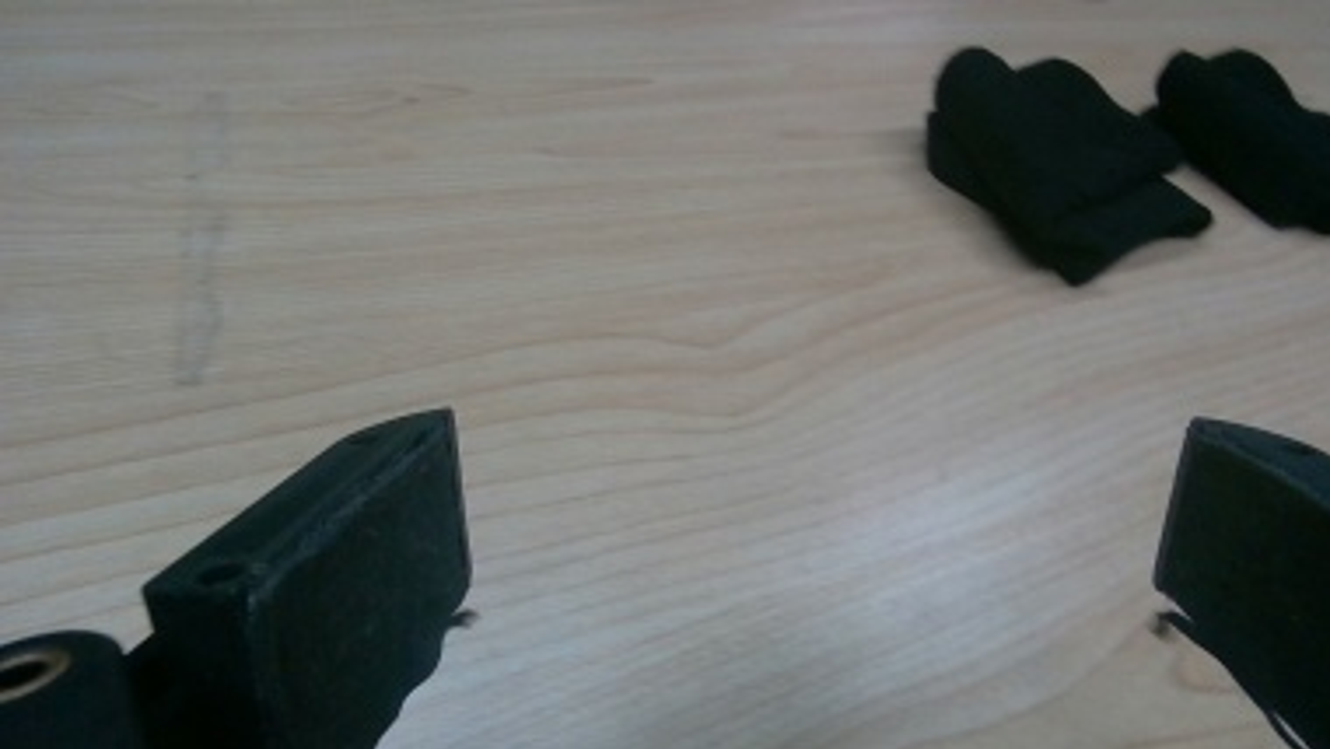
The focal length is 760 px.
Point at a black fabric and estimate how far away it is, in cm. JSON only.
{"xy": [1044, 152], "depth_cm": 24.7}
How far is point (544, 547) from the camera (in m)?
0.153
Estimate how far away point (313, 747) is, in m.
0.064
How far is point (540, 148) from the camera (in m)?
0.264
